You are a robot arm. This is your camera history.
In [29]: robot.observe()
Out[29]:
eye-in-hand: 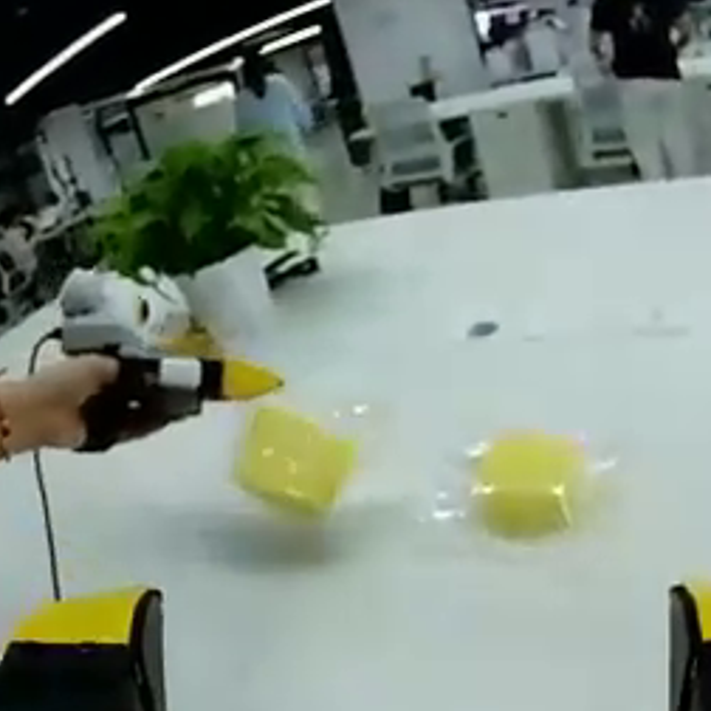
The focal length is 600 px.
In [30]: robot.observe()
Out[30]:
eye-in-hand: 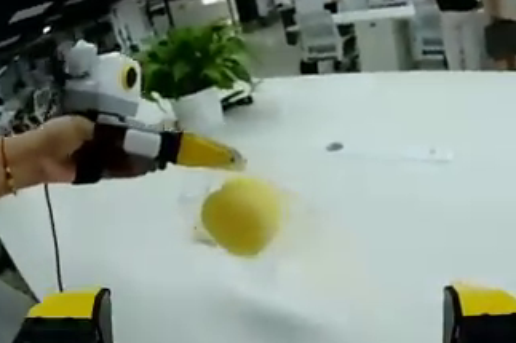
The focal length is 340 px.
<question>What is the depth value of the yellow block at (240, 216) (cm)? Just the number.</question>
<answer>30.3</answer>
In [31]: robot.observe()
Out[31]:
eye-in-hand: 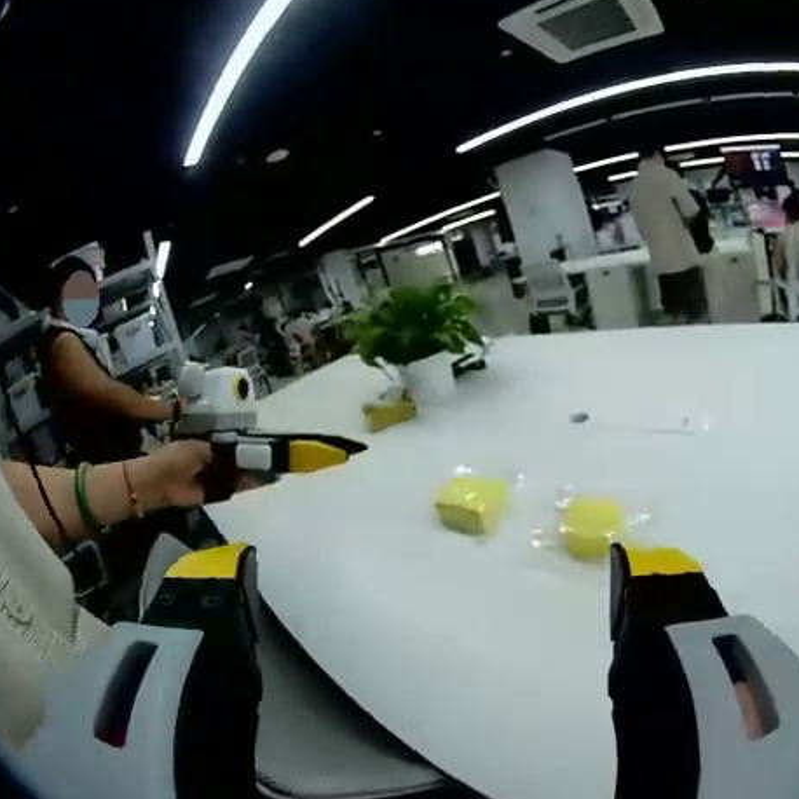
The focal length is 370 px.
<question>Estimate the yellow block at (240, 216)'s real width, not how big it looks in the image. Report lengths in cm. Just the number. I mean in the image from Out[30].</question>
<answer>7.5</answer>
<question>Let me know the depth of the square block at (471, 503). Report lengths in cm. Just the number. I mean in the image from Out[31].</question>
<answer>48.2</answer>
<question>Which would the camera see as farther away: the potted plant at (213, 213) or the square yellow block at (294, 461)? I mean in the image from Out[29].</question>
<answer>potted plant</answer>
